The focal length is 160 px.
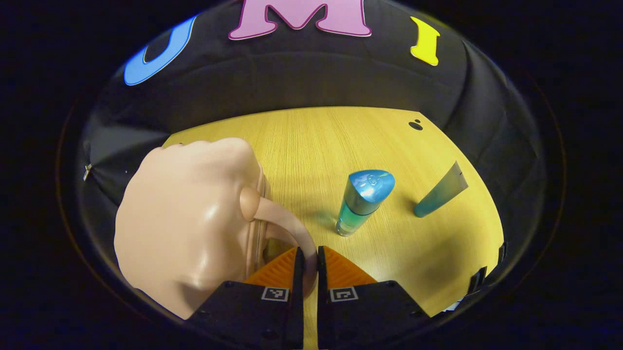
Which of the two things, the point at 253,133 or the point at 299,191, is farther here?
the point at 253,133

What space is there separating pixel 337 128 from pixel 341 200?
247 millimetres

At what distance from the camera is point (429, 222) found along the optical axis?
22.6 centimetres

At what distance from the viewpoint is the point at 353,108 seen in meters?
0.49

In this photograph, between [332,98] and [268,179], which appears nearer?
[268,179]

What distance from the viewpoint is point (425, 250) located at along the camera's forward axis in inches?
7.60

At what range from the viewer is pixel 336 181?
29.9cm

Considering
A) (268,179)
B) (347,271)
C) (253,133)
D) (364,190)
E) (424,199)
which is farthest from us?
(253,133)

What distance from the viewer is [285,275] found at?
0.287 ft

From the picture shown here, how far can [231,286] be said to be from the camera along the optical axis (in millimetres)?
62

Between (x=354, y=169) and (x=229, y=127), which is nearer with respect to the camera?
(x=354, y=169)

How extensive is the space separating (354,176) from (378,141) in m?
0.30

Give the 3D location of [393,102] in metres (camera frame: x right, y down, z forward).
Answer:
(0.310, -0.322, 0.457)

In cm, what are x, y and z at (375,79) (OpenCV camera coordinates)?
(20.4, -35.3, 36.6)

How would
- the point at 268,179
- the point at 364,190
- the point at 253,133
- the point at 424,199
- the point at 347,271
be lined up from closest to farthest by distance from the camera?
the point at 347,271 < the point at 364,190 < the point at 424,199 < the point at 268,179 < the point at 253,133

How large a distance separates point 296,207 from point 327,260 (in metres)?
0.16

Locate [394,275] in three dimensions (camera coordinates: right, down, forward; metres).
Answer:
(0.133, 0.174, 0.174)

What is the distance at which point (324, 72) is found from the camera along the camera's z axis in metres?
0.34

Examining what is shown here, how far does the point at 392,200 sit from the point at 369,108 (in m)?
0.41

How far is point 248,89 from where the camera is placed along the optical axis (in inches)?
14.23

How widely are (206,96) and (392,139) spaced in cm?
57.7

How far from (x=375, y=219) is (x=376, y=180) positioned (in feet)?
0.50

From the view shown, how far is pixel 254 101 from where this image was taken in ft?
1.35
